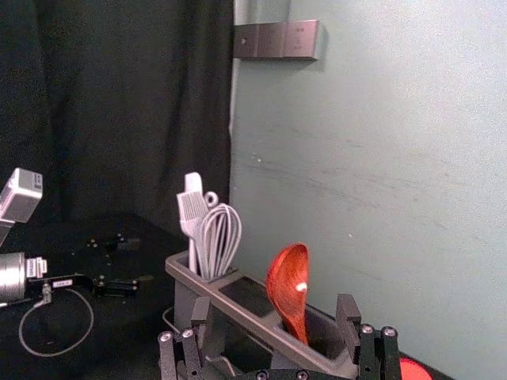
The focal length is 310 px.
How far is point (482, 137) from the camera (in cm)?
62.4
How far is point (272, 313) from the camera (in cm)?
29.8
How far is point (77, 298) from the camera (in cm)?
51.5
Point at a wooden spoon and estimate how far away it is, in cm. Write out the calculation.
Location: (287, 273)
Opposite edges: (287, 246), (287, 326)
Apparent size = 326 − 246 = 80 px
Physical size ≈ 7.5 cm
Distance from the camera = focal length × physical size / apparent size = 310 × 7.5 / 80 = 29.1 cm
